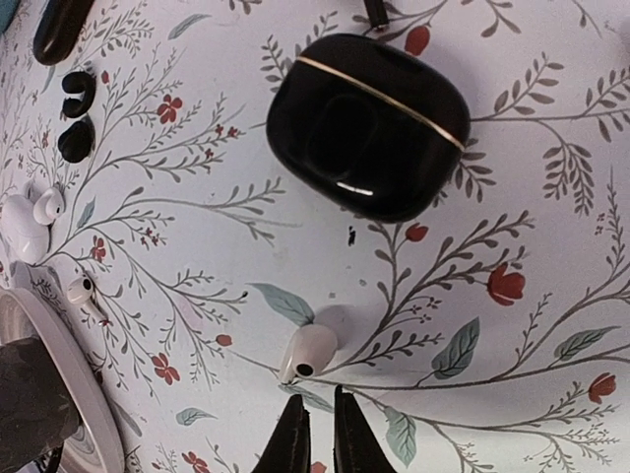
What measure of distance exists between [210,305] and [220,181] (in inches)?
1.96

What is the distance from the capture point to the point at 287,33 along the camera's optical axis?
0.343 feet

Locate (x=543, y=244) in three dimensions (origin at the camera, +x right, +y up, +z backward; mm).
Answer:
(67, -3, -83)

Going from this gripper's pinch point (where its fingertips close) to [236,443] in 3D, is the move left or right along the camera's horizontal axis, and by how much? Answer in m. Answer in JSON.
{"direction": "left", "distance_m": 0.039}

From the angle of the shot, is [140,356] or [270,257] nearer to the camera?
[270,257]

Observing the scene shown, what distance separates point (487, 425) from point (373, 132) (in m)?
0.103

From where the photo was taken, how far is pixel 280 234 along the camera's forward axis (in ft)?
0.375

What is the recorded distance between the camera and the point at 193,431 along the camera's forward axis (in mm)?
147

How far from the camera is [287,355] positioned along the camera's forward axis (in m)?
0.113

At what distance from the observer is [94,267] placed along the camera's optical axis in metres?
0.160

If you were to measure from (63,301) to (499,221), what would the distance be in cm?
25.0

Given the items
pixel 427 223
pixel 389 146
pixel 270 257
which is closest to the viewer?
pixel 389 146

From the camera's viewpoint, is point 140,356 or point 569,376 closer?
point 569,376

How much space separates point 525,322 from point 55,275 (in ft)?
0.861

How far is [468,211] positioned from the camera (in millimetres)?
91

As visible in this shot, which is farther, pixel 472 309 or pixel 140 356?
pixel 140 356

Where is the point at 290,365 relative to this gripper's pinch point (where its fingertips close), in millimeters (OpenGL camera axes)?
(-10, 8, -14)

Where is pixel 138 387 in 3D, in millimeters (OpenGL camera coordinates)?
(-101, -87, -160)

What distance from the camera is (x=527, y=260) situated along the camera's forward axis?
8.6 cm

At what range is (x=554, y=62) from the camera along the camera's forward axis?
0.245 feet

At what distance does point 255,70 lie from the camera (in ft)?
0.363

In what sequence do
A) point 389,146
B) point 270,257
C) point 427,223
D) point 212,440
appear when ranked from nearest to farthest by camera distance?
1. point 389,146
2. point 427,223
3. point 270,257
4. point 212,440

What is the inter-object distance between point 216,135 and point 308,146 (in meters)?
0.053

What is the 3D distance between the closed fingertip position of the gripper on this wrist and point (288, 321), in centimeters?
3.4

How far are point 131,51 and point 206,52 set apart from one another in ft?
0.179

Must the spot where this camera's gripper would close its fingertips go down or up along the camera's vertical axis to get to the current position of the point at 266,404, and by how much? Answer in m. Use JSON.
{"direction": "down", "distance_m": 0.018}

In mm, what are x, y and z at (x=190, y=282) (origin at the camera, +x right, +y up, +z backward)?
(-52, -20, -132)
